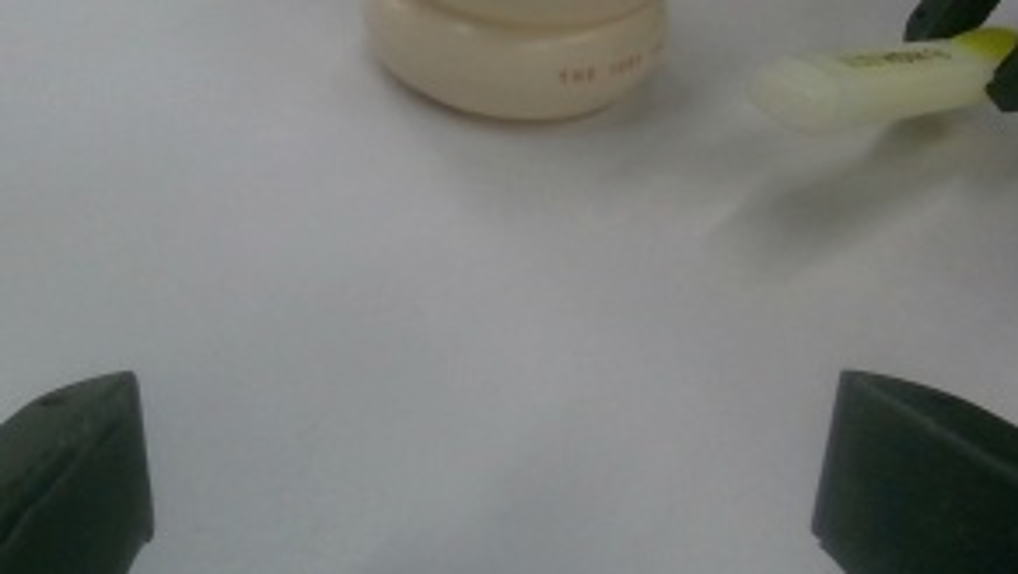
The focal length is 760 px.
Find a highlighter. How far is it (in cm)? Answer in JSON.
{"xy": [872, 82], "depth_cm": 19.5}
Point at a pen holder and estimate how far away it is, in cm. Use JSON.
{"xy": [522, 19], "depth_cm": 21.7}
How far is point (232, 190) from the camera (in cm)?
21.8
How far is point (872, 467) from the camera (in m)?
0.084
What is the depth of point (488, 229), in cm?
21.4
